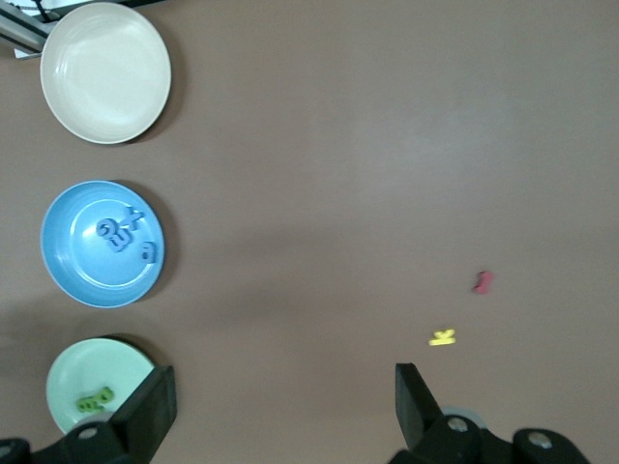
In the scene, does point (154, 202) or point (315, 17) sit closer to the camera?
point (315, 17)

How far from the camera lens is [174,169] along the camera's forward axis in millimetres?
568

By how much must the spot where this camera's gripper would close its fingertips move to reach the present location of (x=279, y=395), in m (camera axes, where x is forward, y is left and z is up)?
(0.435, 0.041, -0.201)

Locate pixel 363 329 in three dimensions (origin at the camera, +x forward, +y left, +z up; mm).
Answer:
(573, -79, -147)

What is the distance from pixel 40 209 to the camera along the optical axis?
59.4 centimetres

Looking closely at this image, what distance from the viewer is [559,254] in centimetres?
53.5

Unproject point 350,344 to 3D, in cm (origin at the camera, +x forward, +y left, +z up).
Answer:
(57.8, -6.0, -17.2)

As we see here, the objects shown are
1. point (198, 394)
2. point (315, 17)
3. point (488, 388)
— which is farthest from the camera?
point (198, 394)

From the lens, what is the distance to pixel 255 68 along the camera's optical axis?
54.0cm

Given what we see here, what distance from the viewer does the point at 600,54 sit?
0.50 m

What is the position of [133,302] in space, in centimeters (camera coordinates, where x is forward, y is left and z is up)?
(59.9, 28.6, -11.0)

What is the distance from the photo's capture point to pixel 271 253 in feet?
1.87

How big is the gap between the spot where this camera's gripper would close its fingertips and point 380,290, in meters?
0.42

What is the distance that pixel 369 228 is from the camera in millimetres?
554

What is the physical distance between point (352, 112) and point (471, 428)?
1.610 ft

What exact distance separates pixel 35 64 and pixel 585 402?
97.9 centimetres

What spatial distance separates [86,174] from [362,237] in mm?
439

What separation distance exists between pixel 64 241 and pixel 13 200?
0.11m

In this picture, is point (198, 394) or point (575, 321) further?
point (198, 394)

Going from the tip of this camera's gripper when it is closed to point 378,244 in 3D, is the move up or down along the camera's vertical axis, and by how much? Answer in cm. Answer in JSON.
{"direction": "up", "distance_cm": 4.4}

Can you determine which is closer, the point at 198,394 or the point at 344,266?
the point at 344,266

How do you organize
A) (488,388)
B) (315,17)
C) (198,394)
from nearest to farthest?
(315,17) < (488,388) < (198,394)

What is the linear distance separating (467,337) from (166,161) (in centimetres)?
52.7

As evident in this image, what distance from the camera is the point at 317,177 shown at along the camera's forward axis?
0.55 metres

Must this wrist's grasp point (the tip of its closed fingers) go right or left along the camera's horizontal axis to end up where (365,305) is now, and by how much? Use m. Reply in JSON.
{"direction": "right", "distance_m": 0.092}

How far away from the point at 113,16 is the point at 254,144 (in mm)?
274

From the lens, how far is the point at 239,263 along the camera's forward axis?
577 mm
